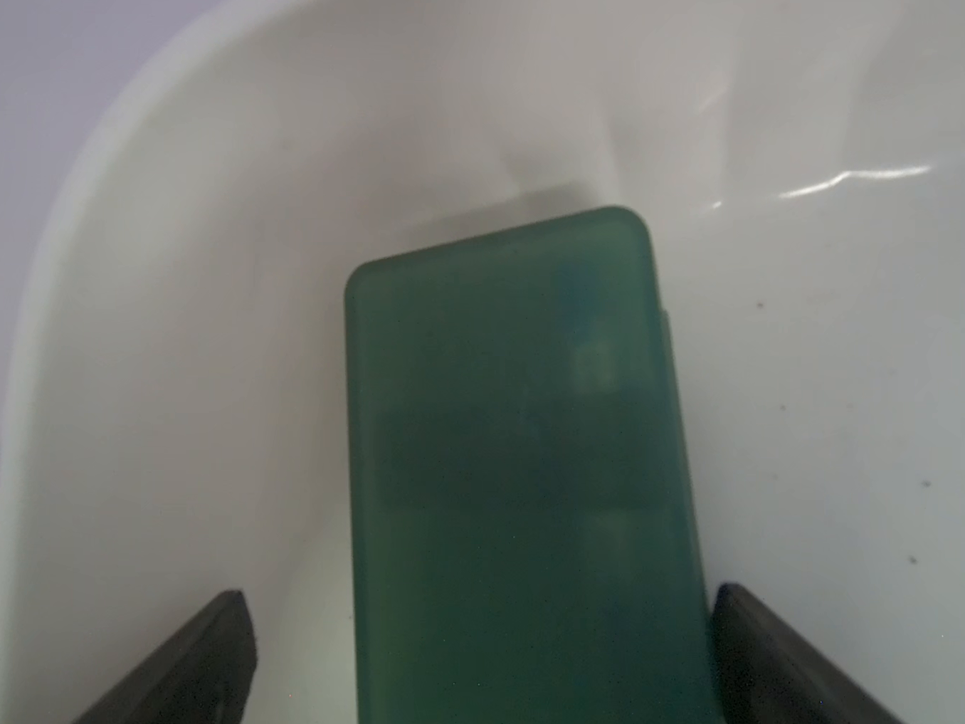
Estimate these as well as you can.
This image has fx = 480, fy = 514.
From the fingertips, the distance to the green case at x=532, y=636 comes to 15 millimeters.
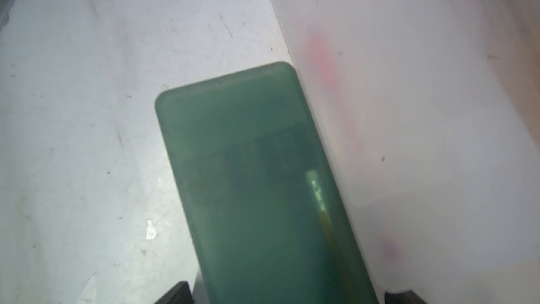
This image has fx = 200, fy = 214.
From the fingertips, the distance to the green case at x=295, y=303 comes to 11 millimeters.
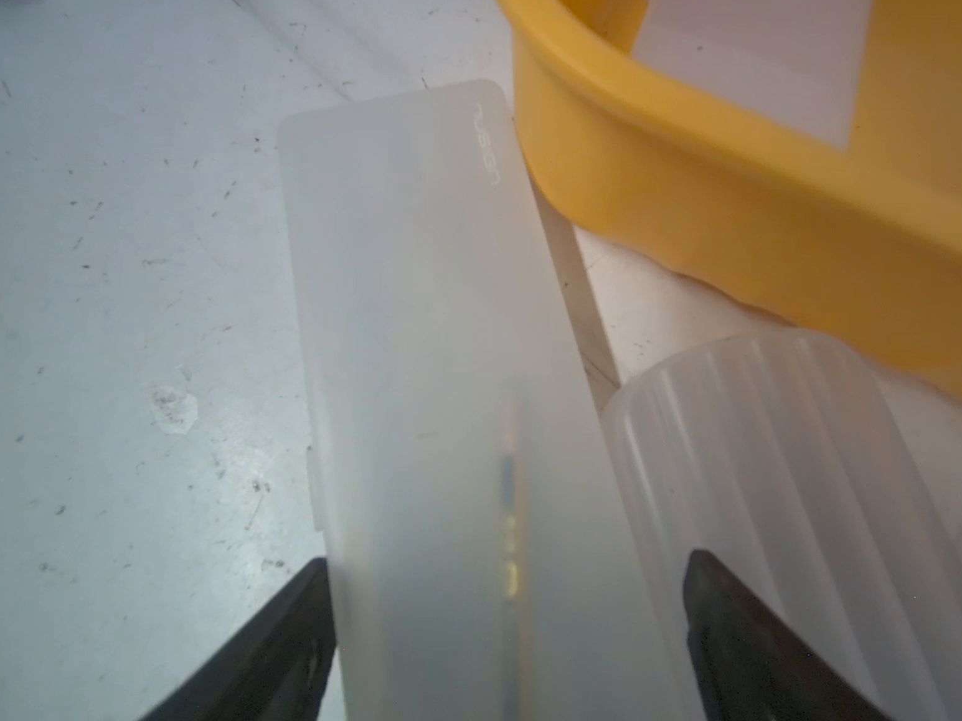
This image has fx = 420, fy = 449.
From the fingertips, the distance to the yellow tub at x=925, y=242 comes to 105 millimeters.
